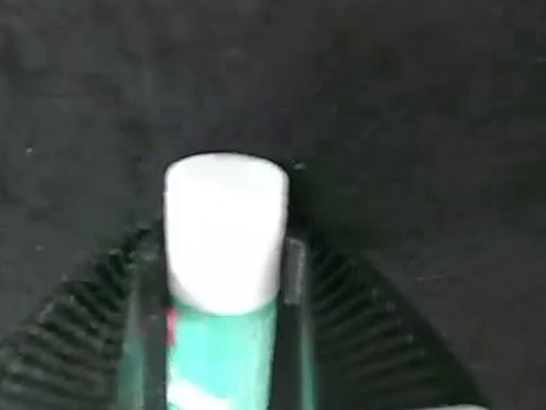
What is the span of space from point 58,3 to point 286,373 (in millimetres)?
90

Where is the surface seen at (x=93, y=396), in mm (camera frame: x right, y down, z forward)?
(-26, 27, 91)

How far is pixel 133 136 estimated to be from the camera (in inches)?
4.33

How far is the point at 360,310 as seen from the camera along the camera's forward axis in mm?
105

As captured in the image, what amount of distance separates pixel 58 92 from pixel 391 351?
0.069m

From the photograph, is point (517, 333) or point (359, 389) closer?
point (359, 389)

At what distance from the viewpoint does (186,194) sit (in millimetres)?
109

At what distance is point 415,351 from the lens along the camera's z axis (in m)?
0.098

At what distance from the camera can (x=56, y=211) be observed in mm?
123

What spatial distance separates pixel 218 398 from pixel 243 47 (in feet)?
0.229

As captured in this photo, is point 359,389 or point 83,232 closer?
point 359,389

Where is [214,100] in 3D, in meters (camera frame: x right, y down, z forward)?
(-0.010, -0.018, 0.105)

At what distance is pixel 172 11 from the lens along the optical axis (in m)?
0.096

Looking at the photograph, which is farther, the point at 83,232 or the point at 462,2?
the point at 83,232

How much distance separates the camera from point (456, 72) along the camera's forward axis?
0.100 m

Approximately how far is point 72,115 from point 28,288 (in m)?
0.048

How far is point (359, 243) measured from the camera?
12.2cm
